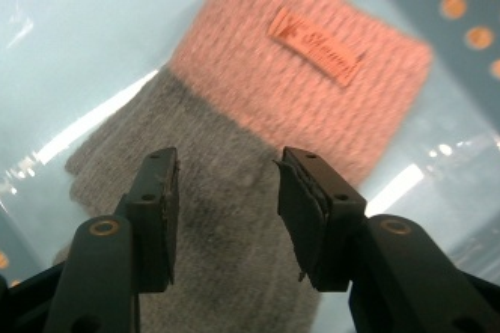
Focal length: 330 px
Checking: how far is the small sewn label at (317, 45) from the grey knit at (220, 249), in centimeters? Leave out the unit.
9.6
